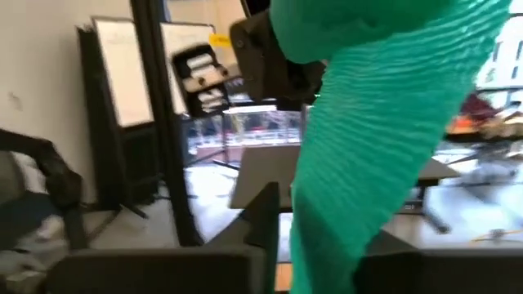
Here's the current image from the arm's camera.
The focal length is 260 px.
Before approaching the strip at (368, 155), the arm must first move 1 inch to the right and 1 inch up.
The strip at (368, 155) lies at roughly 3 inches from the camera.
